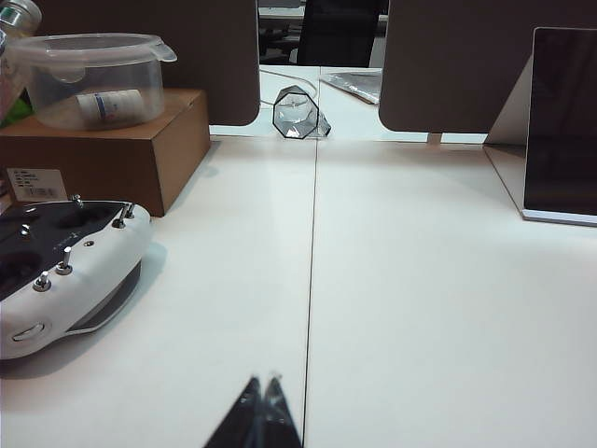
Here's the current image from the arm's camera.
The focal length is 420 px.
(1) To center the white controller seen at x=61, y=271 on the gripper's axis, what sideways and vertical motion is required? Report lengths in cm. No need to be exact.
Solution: 16 centimetres to the left and 9 centimetres down
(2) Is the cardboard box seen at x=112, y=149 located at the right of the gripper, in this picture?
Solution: no
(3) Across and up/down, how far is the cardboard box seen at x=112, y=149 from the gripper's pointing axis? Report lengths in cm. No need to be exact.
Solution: 19 centimetres to the left and 7 centimetres down
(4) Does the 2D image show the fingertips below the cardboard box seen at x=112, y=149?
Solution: yes
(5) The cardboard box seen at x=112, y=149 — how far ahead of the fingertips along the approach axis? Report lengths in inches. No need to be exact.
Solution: about 14 inches
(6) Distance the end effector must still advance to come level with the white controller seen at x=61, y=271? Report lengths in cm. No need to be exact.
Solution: about 17 centimetres
